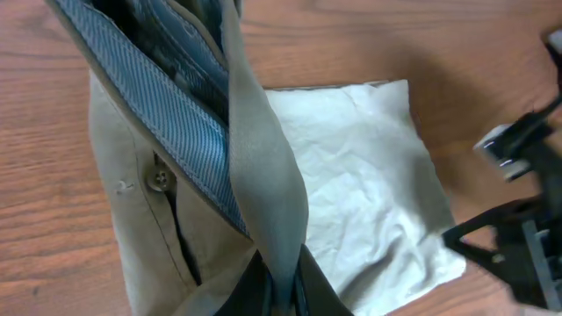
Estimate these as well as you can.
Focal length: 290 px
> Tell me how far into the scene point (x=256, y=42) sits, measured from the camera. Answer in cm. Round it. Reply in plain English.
From the viewpoint of this photo, point (x=256, y=42) is 35 cm away.
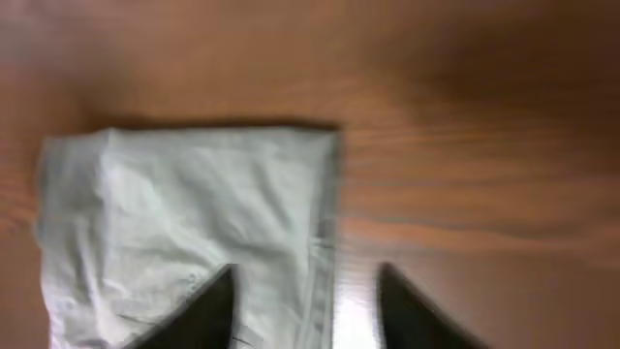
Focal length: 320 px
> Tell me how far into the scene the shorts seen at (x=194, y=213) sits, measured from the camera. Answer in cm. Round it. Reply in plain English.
From the viewpoint of this photo, the shorts seen at (x=194, y=213) is 25 cm away.
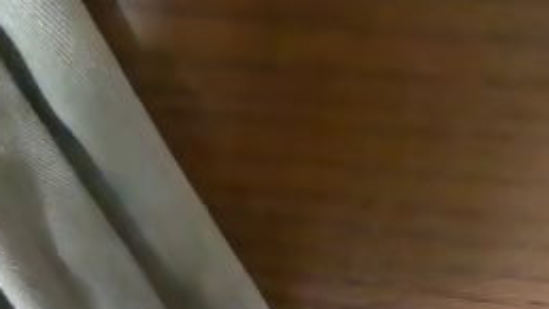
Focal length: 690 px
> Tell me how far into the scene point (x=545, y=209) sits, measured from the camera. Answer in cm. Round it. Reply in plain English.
From the viewpoint of this photo, point (x=545, y=209) is 9 cm away.
